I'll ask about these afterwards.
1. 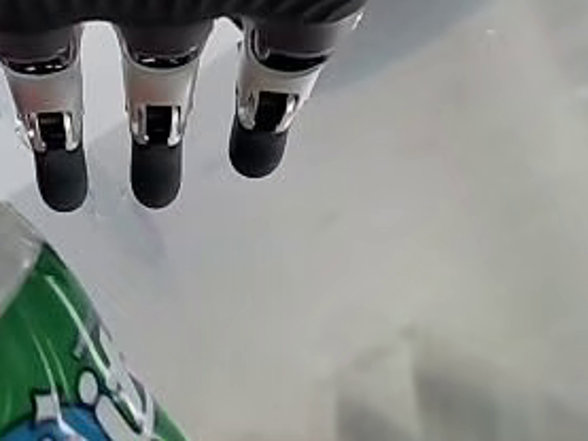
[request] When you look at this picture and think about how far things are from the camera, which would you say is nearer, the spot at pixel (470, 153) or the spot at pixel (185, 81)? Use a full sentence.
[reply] Of the spot at pixel (470, 153) and the spot at pixel (185, 81), nearest the camera position is the spot at pixel (185, 81).
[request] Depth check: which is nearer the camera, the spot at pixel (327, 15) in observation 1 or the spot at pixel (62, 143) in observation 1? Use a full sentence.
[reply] Between the spot at pixel (327, 15) in observation 1 and the spot at pixel (62, 143) in observation 1, the one more in the foreground is the spot at pixel (327, 15) in observation 1.
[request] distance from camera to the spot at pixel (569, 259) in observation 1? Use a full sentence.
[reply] Relative to the camera, the spot at pixel (569, 259) in observation 1 sits at a depth of 191 millimetres.
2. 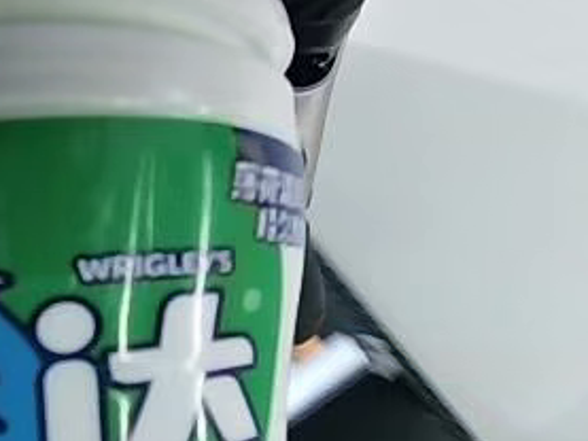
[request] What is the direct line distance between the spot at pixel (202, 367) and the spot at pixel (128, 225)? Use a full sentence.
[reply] The spot at pixel (202, 367) and the spot at pixel (128, 225) are 16 millimetres apart.
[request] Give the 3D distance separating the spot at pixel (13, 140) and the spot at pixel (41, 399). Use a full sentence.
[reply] A straight line from the spot at pixel (13, 140) to the spot at pixel (41, 399) would be 24 millimetres long.
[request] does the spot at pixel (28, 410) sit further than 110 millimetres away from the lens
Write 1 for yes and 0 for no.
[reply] 0
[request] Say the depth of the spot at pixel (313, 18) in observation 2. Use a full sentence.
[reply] The spot at pixel (313, 18) in observation 2 appears at a camera distance of 83 millimetres.
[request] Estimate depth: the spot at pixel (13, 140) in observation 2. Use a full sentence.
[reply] Along the camera's viewing axis, the spot at pixel (13, 140) in observation 2 is 58 millimetres out.
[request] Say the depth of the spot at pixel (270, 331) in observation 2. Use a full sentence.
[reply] The spot at pixel (270, 331) in observation 2 is at a depth of 72 millimetres.
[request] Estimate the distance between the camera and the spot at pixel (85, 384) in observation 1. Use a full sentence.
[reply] The range from the camera to the spot at pixel (85, 384) in observation 1 is 100 millimetres.
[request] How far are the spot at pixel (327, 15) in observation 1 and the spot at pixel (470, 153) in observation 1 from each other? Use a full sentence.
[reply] Measured point to point, the spot at pixel (327, 15) in observation 1 and the spot at pixel (470, 153) in observation 1 are 174 millimetres apart.
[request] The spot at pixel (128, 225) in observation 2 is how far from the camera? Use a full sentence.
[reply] The spot at pixel (128, 225) in observation 2 appears at a camera distance of 61 millimetres.
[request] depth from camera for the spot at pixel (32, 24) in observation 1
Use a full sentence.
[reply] From where the picture was taken, the spot at pixel (32, 24) in observation 1 is about 80 millimetres away.
